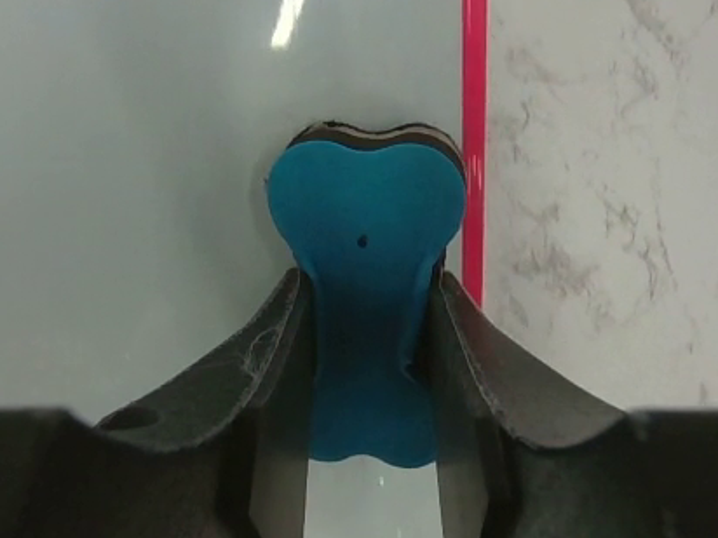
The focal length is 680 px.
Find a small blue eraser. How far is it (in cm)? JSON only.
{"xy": [358, 208], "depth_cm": 13.1}
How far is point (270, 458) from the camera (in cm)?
7.5
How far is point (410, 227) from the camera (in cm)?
13.1
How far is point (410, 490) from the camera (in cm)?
25.6
